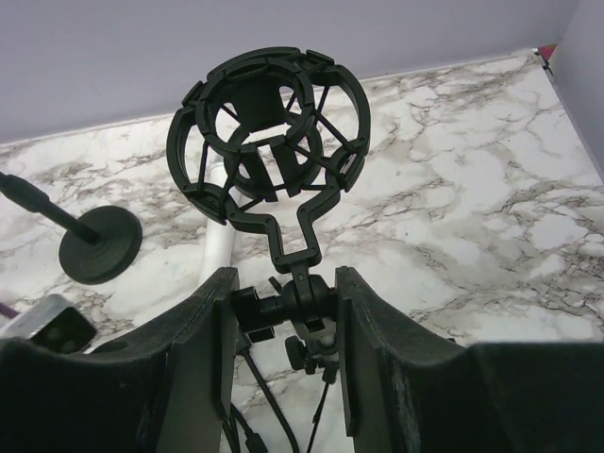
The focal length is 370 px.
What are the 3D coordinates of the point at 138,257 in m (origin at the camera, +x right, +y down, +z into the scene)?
(-0.213, 0.037, 0.473)

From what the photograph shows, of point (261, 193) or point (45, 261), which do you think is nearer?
point (261, 193)

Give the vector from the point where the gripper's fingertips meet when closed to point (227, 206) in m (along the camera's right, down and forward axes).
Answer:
(-0.026, -0.029, 0.004)

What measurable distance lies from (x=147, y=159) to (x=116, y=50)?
14.9cm

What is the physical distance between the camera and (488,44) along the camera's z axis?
0.526 m

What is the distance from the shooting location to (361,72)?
55.1 centimetres

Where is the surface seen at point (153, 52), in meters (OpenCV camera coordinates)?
(-0.206, -0.240, 0.501)

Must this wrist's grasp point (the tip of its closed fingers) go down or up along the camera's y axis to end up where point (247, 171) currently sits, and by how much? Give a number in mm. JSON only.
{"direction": "up", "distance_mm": 44}

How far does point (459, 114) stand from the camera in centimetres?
49.2

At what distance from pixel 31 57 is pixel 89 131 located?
0.128 m

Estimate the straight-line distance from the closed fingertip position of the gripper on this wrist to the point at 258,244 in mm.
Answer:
308

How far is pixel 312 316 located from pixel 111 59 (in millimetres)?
533

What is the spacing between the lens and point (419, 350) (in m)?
0.068

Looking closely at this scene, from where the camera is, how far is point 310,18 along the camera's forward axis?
0.473 metres

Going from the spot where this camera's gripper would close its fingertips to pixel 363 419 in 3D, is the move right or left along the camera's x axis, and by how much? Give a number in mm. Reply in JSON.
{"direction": "right", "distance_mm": 21}

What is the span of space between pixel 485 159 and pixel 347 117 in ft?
0.622

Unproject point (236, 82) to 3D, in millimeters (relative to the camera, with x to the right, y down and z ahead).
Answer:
(-31, -67, 171)

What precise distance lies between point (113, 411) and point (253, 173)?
118 millimetres

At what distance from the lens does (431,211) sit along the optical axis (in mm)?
435

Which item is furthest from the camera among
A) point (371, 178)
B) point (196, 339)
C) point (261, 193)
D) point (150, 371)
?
point (371, 178)

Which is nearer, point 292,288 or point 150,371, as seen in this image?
point 150,371

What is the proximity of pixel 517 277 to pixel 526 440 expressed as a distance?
411 millimetres

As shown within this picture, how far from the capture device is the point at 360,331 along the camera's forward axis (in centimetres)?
9.1

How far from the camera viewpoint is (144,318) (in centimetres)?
43.3

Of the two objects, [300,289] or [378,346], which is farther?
[300,289]

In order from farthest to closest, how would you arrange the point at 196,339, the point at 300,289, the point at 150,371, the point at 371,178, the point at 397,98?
the point at 397,98
the point at 371,178
the point at 300,289
the point at 196,339
the point at 150,371

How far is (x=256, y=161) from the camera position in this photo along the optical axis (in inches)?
6.14
